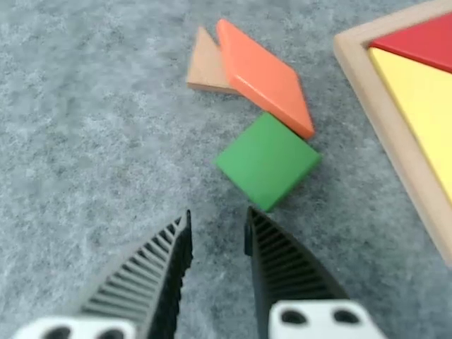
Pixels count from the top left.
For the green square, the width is 1.3 inches.
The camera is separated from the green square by 5.5 inches.
